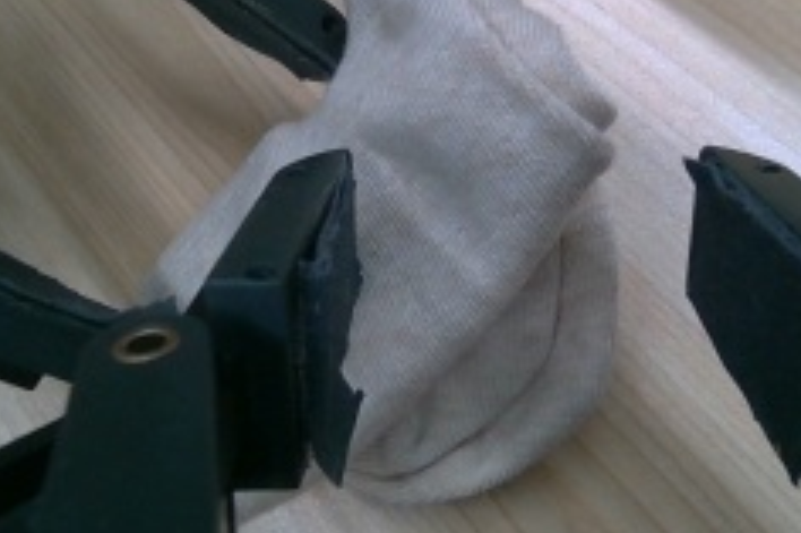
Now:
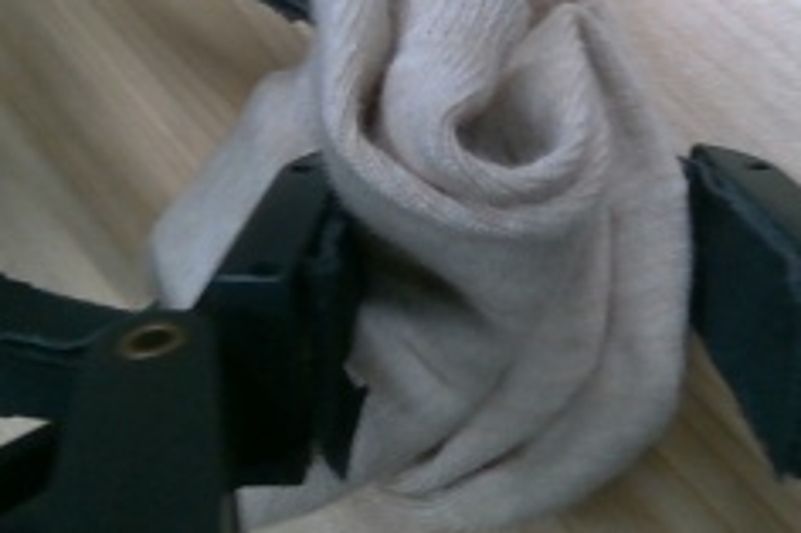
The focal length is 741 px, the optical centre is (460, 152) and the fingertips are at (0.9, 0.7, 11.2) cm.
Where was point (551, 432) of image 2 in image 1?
[508, 414]
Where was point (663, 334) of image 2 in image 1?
[600, 324]
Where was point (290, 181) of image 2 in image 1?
[289, 187]
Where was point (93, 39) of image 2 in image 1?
[103, 102]
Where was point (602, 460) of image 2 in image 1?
[551, 432]
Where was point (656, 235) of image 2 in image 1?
[595, 250]
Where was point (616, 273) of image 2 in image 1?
[563, 281]
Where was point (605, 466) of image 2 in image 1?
[550, 438]
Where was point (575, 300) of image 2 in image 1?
[533, 305]
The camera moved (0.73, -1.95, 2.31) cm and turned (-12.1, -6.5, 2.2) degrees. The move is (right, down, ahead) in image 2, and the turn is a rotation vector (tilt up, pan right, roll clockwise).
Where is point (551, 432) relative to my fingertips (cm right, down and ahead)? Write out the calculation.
In image 1: (508, 414)
Lens distortion: small
With the camera's turn undone = (508, 414) rotated by (12.1, 6.5, -2.2) degrees = (596, 247)
Disparity in y = 247 - 432 = -185 px
Pixels from centre = 247 - 152 = 95 px
Depth = (focal length · move down - pixels from centre · move ahead) / disparity = (741 · (-1.95) - 95 · 2.31) / (-185) = (-1444.95 - 219.45) / (-185) = -1664.4 / (-185) = 9.0 cm
Right of the camera = (x - centre x) · depth / focal length = (551 - 460) · 9.0 / 741 = 1.1 cm
Down from the camera = (y - centre y) · depth / focal length = (432 - 152) · 9.0 / 741 = 3.4 cm
Offset = (right, down, depth) - fingertips = (1.1, 3.4, 9.0) - (0.9, 0.7, 11.2) = (0.2, 2.7, -2.2) cm
Between the fingers? no
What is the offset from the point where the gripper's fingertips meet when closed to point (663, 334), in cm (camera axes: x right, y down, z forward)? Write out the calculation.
In image 1: (600, 324)
Lens distortion: small
With the camera's turn undone = (600, 324) rotated by (12.1, 6.5, -2.2) degrees = (688, 160)
Disparity in y = 160 - 334 = -174 px
Pixels from centre = 160 - 152 = 8 px
Depth = (focal length · move down - pixels from centre · move ahead) / disparity = (741 · (-1.95) - 8 · 2.31) / (-174) = (-1444.95 - 18.48) / (-174) = -1463.43 / (-174) = 8.4 cm
Right of the camera = (x - centre x) · depth / focal length = (663 - 460) · 8.4 / 741 = 2.3 cm
Down from the camera = (y - centre y) · depth / focal length = (334 - 152) · 8.4 / 741 = 2.1 cm
Offset = (right, down, depth) - fingertips = (2.3, 2.1, 8.4) - (0.9, 0.7, 11.2) = (1.4, 1.4, -2.8) cm
Between the fingers? maybe
